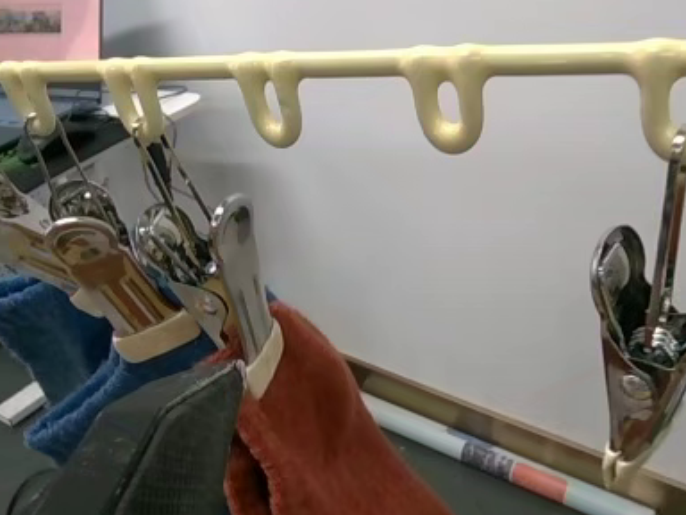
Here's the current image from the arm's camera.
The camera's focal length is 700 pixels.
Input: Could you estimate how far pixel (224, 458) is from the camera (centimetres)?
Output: approx. 10 cm
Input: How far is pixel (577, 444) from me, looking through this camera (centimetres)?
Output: approx. 110 cm
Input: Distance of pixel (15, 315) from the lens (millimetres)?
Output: approx. 195 mm
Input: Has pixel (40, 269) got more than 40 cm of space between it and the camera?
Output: no
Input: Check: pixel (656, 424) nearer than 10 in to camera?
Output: yes
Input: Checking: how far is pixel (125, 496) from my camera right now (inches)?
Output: approx. 3 in
